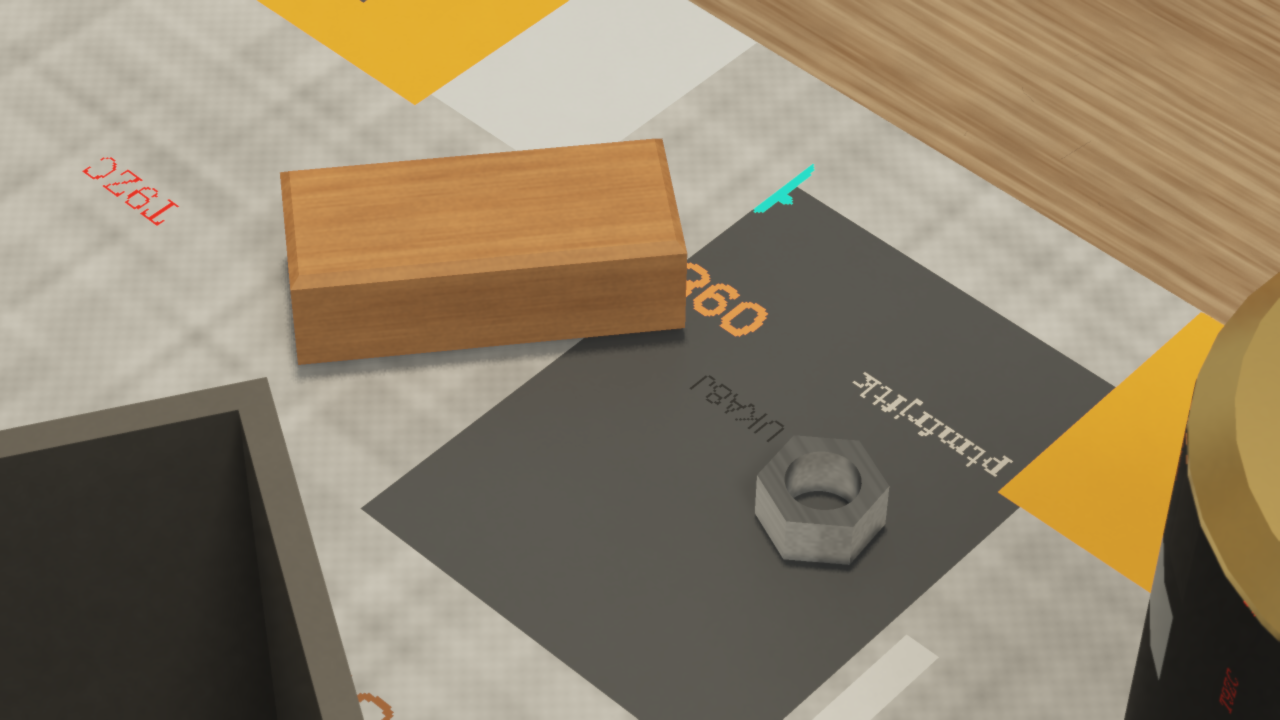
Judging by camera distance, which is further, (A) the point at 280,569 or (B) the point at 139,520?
(B) the point at 139,520

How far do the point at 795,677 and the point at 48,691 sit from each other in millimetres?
102

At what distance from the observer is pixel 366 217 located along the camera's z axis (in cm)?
44.8

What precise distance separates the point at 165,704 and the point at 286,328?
0.301 feet

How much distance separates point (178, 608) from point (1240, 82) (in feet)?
5.291

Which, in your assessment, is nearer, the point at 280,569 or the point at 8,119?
the point at 280,569

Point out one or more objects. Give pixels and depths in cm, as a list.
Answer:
- block (483,250): 44.3 cm

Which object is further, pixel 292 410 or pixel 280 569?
pixel 292 410

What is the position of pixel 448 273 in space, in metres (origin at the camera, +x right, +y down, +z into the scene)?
(-0.028, -0.012, 0.442)

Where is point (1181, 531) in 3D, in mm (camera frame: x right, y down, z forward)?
(54, 17, 304)

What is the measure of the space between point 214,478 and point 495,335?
105 millimetres

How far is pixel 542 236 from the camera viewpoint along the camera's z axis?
446mm

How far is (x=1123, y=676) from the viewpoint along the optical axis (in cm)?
41.5

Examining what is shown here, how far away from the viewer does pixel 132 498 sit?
35.1cm

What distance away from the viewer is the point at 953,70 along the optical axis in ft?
6.276

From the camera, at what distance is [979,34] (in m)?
1.937

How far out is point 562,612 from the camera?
16.60 inches

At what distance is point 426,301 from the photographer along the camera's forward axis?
44.5 cm
